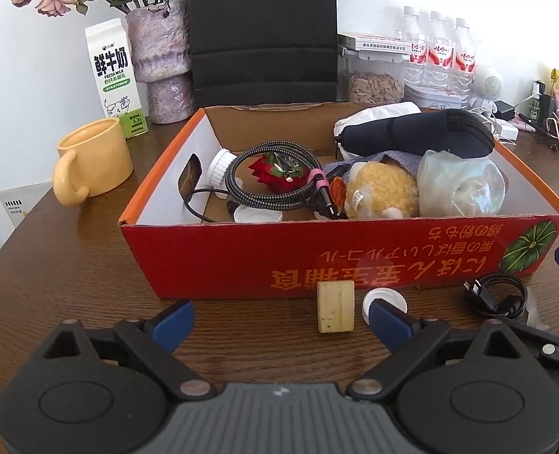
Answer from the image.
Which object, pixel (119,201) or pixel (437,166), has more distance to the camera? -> pixel (119,201)
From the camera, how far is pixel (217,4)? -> 386 millimeters
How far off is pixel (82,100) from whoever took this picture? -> 582 millimeters
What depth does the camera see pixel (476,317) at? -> 172 millimeters
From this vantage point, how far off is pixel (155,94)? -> 489 millimeters
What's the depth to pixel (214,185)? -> 280 millimeters
